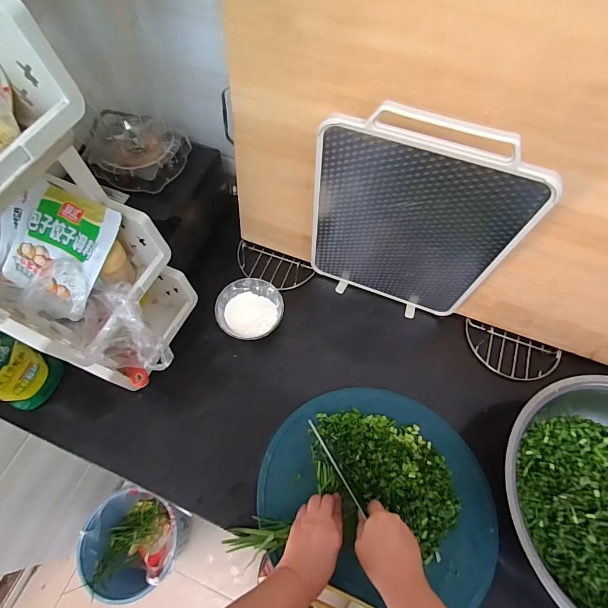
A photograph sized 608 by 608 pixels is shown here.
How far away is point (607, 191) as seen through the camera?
17.24 inches

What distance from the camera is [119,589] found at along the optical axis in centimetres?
90.0

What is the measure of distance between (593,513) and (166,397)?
0.665 meters

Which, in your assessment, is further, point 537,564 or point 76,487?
point 76,487

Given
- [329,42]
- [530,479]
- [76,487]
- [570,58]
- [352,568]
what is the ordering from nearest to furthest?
1. [570,58]
2. [329,42]
3. [352,568]
4. [530,479]
5. [76,487]

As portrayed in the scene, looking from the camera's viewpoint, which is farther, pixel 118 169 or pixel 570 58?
pixel 118 169

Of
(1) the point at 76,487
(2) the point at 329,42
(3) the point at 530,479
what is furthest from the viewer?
(1) the point at 76,487

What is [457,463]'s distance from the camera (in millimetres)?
569

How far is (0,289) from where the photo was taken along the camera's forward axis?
0.502 metres

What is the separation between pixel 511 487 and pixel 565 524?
0.112 m

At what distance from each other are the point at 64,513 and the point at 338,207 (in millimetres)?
1133

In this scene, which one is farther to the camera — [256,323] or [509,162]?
[256,323]

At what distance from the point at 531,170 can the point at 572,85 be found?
10.2cm

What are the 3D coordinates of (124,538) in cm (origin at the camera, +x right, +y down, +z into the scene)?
(-52.2, 68.3, 102.4)

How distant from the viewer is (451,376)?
0.671 meters

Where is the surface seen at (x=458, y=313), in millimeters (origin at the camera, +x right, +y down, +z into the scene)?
(297, 19, 680)

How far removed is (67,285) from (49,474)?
0.688 metres

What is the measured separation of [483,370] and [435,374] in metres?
0.085

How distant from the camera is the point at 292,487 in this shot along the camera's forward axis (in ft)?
1.809

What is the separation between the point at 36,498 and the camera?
85.8cm

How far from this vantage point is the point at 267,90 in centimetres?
50.2

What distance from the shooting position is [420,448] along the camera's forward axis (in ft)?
1.852

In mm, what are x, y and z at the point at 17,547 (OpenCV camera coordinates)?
(-695, 590, 856)
